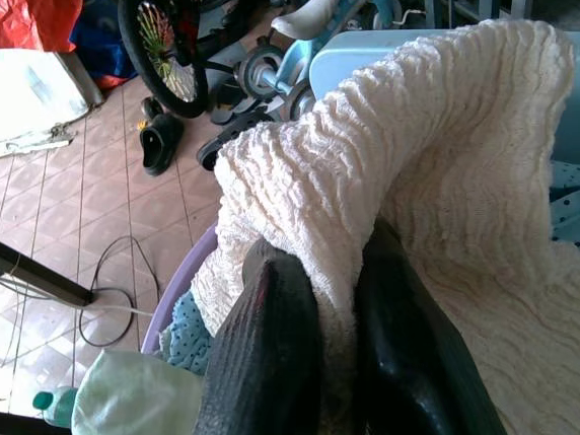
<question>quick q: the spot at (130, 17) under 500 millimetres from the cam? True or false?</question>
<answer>false</answer>
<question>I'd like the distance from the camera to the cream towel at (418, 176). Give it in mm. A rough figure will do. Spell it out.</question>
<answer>ninety-four millimetres</answer>
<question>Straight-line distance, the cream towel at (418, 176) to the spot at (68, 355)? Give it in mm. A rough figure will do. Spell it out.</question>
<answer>one thousand two hundred six millimetres</answer>
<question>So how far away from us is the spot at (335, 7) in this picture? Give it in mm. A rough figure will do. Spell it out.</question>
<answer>one thousand seventy-three millimetres</answer>
